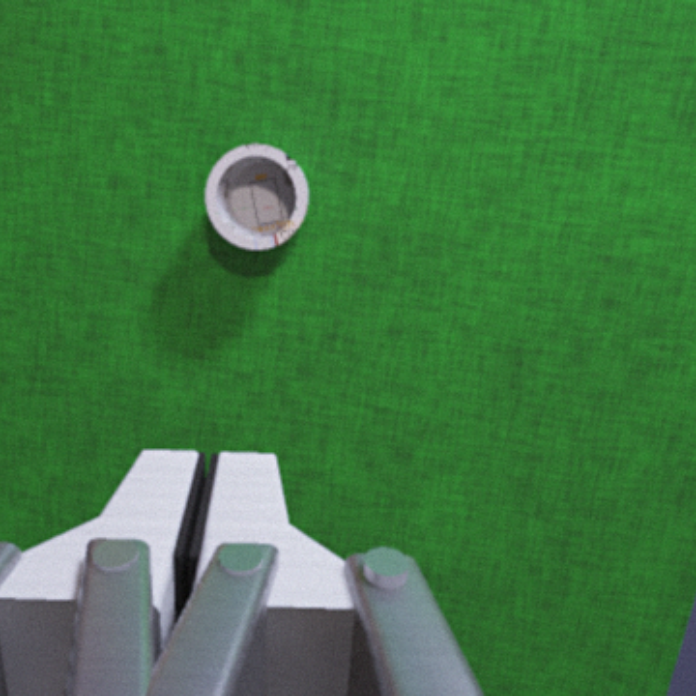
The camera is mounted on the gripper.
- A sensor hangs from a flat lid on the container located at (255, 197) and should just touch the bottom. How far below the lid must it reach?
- Approx. 2.5 centimetres
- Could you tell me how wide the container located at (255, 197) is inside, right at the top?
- Approx. 3.6 centimetres
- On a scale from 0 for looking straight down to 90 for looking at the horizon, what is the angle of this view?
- Approx. 13 degrees
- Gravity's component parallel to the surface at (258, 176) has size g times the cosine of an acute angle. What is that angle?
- Approx. 89 degrees
